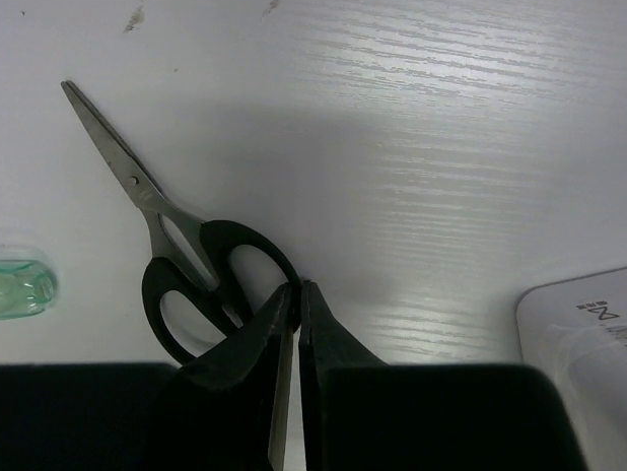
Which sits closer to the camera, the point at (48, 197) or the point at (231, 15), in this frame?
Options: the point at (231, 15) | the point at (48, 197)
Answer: the point at (231, 15)
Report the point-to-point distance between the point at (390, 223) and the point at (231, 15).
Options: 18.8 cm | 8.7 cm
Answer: 8.7 cm
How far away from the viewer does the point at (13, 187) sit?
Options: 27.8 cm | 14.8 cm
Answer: 14.8 cm
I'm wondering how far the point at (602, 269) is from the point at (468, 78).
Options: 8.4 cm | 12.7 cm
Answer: 8.4 cm
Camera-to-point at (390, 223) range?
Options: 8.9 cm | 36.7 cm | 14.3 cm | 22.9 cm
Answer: 14.3 cm
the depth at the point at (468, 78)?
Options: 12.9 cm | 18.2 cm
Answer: 12.9 cm
